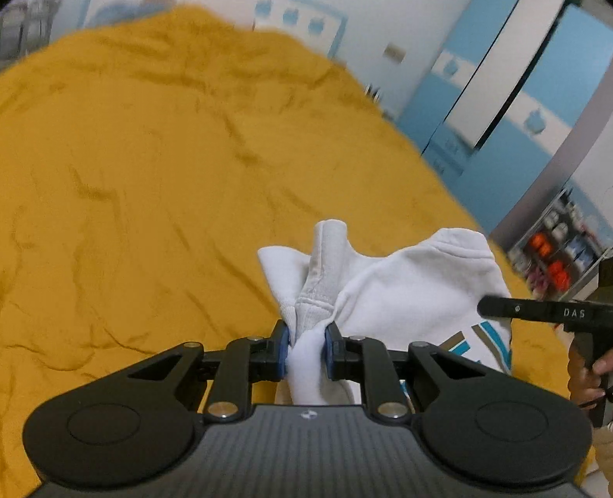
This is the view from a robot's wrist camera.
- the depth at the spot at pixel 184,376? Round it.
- It's about 3 in away.
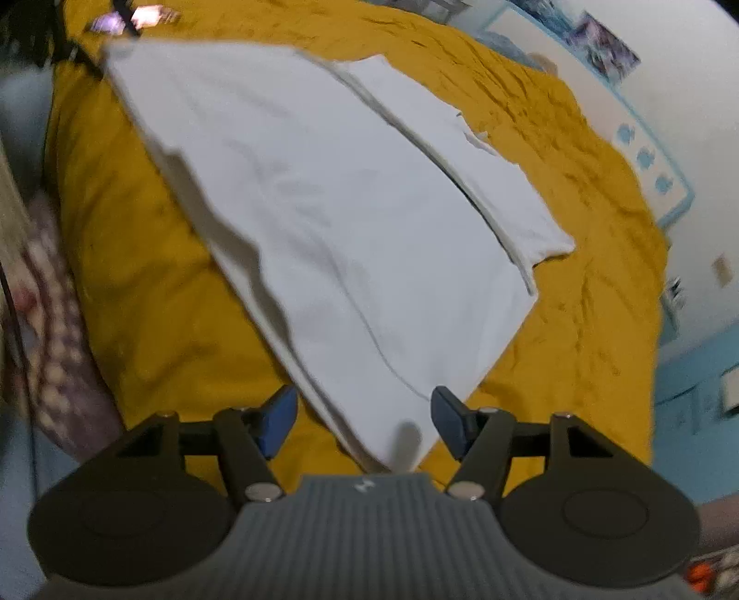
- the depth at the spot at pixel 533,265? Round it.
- It's about 17 in away.
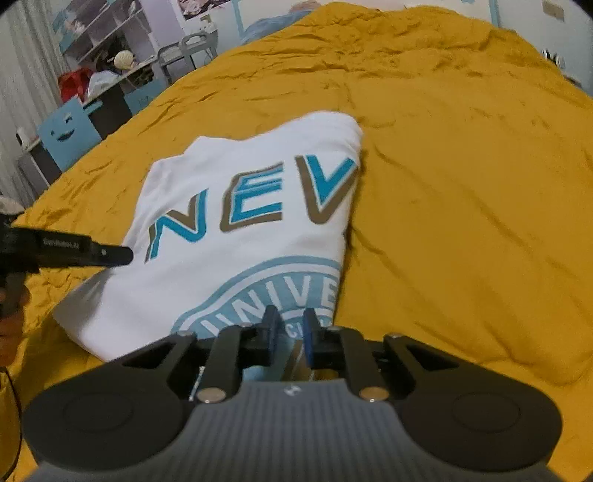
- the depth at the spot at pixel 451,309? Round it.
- It's about 6 in away.
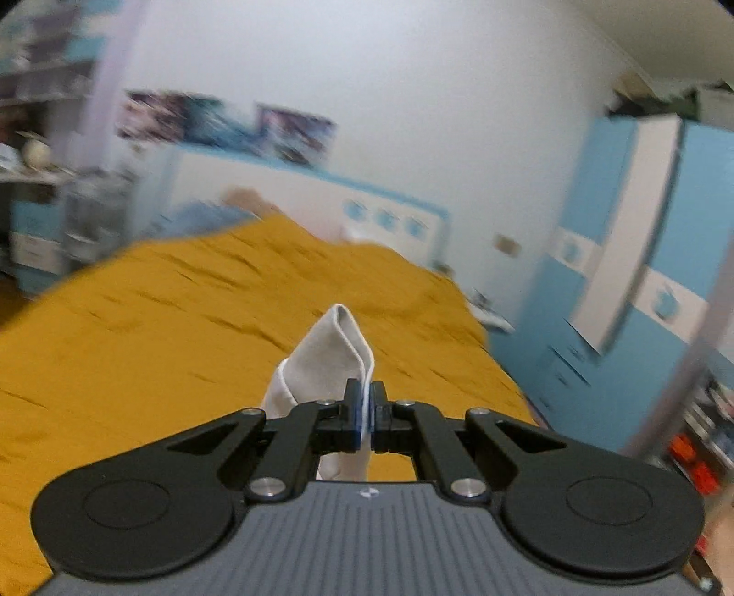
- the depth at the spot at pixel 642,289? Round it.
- It's about 47 in away.
